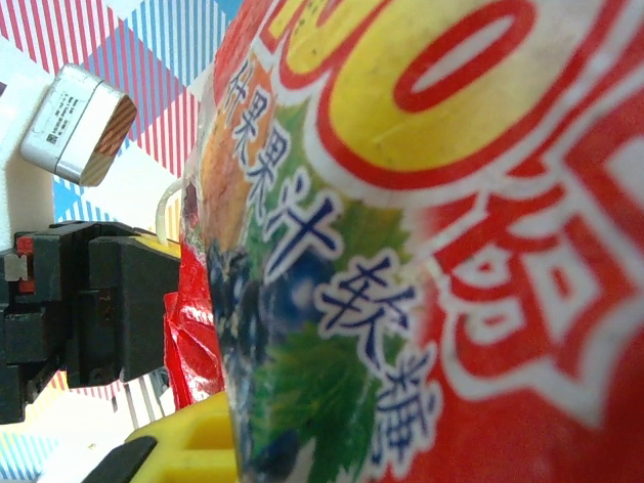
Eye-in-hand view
The camera's distance to point (x=29, y=204) comes out to 154 millimetres.
From the camera's viewpoint, the farther of point (x=607, y=46) and point (x=194, y=18) is point (x=194, y=18).
In this photo, of point (x=215, y=434) and point (x=90, y=235), the one closer to the camera is point (x=215, y=434).
The range from the camera to point (x=244, y=392) is 61 millimetres.
